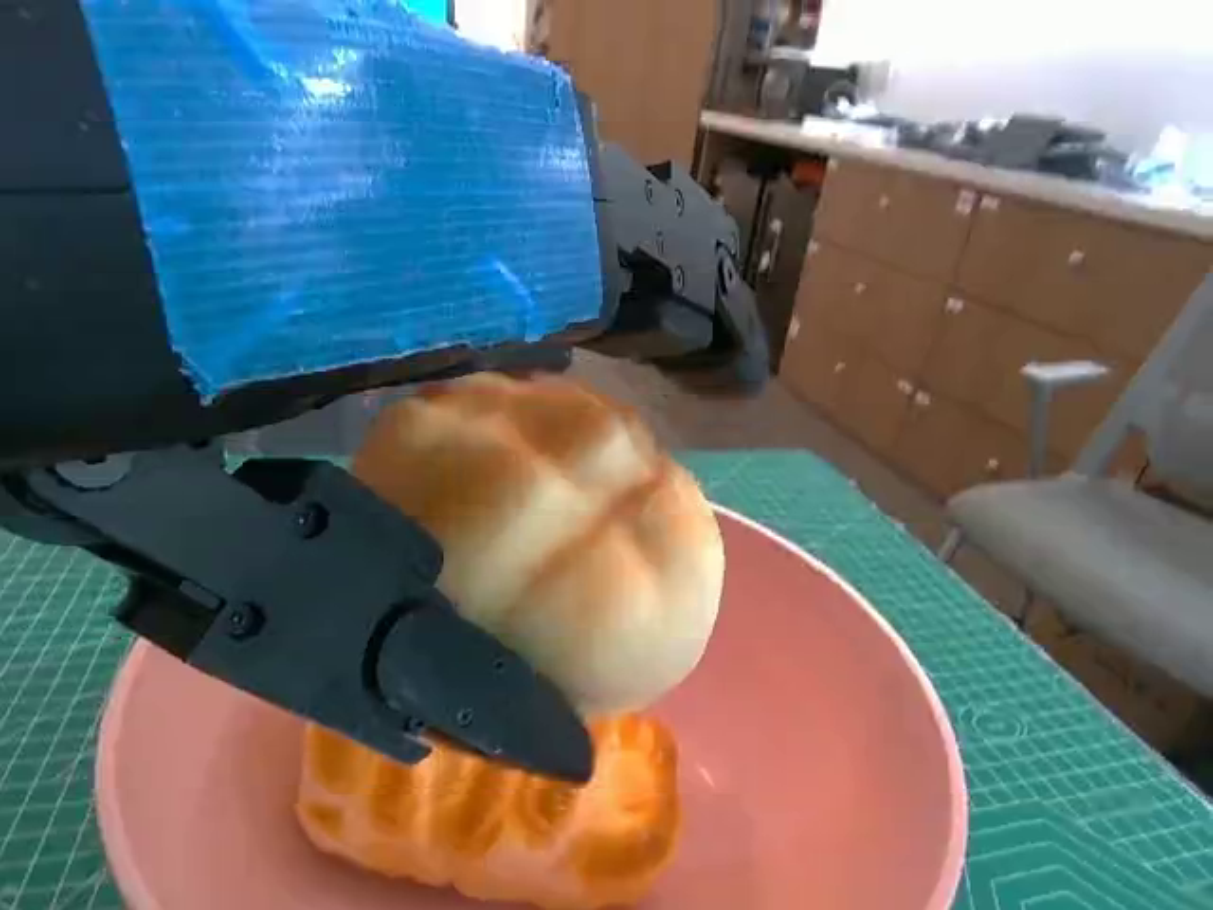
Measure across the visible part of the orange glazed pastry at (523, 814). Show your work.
True span ≈ 10.1 cm
Edges: (300, 823), (681, 809)
Span in pixels = √((681 − 300)² + (823 − 809)²) = 381 px
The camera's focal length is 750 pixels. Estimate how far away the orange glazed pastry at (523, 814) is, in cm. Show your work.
Distance from the camera = focal length × true span ÷ span in pixels = 750 × 10.1 ÷ 381 = 19.9 cm
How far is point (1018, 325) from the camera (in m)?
1.848
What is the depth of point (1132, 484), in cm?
137.1
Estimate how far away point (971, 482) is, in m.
1.986
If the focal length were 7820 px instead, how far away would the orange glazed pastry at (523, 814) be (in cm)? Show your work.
Distance from the camera = focal length × true span ÷ span in pixels = 7820 × 10.1 ÷ 381 = 207.3 cm
